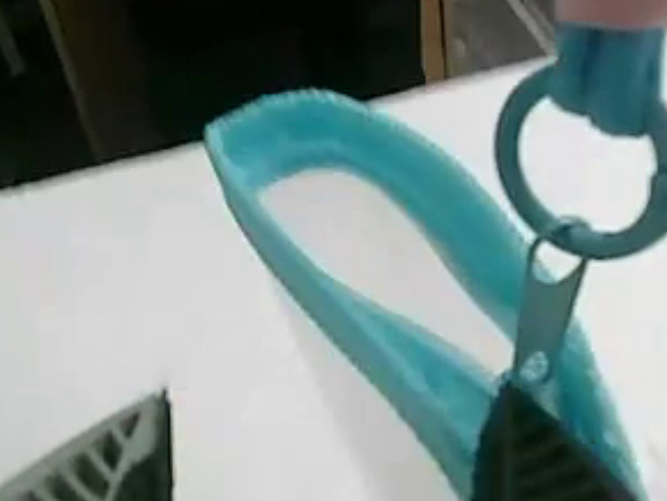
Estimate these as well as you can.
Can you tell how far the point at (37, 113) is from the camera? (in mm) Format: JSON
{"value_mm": 2019}
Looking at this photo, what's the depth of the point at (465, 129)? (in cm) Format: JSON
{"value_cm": 49.9}
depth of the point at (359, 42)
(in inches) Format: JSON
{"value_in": 48.6}
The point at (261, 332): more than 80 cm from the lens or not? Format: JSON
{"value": false}
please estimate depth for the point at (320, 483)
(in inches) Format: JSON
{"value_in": 15.1}
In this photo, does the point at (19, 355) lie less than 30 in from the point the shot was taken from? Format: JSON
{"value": true}
